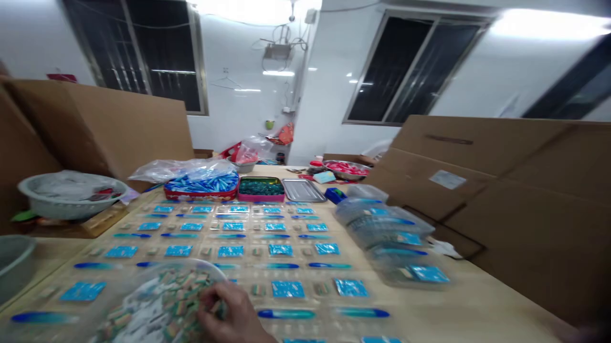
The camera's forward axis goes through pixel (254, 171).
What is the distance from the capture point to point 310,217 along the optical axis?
0.651 metres

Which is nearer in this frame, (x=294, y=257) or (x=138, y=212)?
(x=294, y=257)

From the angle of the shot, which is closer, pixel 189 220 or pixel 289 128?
pixel 189 220

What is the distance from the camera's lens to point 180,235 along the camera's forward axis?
20.53 inches

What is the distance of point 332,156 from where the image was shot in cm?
190.1

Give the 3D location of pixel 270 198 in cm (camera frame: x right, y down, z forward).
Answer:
(8.2, 18.0, 74.6)

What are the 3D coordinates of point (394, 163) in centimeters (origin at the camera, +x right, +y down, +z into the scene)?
(70.4, -5.2, 75.1)

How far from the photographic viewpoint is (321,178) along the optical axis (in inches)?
40.22

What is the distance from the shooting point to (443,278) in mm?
392

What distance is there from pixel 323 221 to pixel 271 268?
0.330 metres

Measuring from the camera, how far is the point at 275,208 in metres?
0.683

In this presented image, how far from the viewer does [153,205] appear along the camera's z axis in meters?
0.679

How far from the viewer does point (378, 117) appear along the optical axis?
84.76 inches

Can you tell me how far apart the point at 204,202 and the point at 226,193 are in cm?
11.8

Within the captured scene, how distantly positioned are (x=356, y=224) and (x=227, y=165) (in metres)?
0.750

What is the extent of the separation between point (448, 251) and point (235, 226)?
2.541 feet

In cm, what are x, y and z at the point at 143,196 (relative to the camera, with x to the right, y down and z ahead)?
(-57.1, 17.1, 76.4)

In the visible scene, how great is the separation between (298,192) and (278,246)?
448 millimetres

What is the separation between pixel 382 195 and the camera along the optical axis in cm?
72.0

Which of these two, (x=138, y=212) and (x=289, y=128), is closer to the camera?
(x=138, y=212)

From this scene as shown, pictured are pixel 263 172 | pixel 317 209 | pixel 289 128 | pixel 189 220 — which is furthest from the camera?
pixel 289 128

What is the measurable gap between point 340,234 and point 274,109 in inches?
76.74

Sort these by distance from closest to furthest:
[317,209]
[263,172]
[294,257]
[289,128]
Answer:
1. [294,257]
2. [317,209]
3. [263,172]
4. [289,128]
